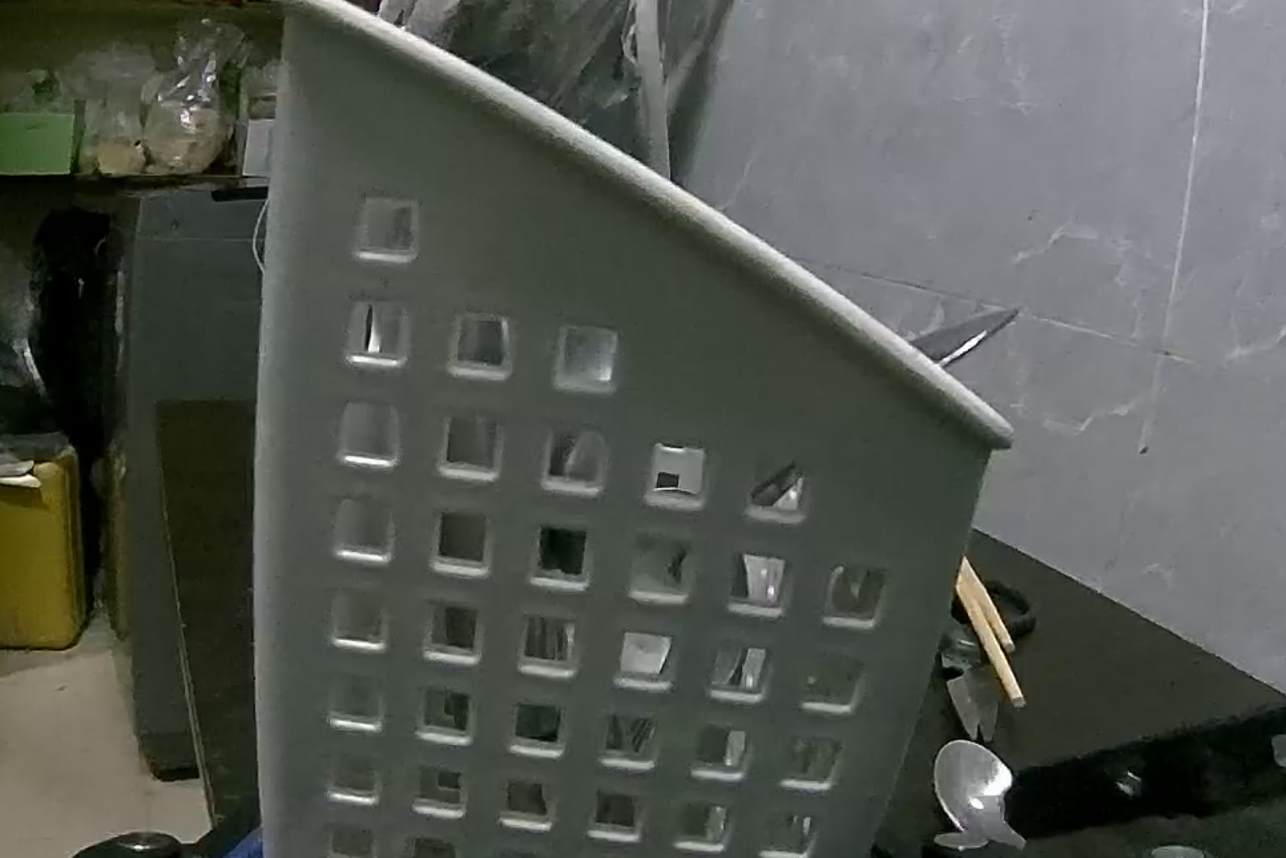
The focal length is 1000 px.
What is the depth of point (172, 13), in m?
1.760
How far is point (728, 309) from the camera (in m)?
0.088
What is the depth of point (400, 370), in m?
0.091
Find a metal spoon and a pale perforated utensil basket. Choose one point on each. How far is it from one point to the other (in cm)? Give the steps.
Metal spoon: pixel (959, 793), depth ≈ 28.1 cm
Pale perforated utensil basket: pixel (612, 518), depth ≈ 9.5 cm
Difference across the image ≈ 14.2 cm
Depth difference = 28.1 - 9.5 = 18.6 cm
Total distance = √(difference across the image² + depth difference²) = √(14.2² + 18.6²) = 23.4 cm
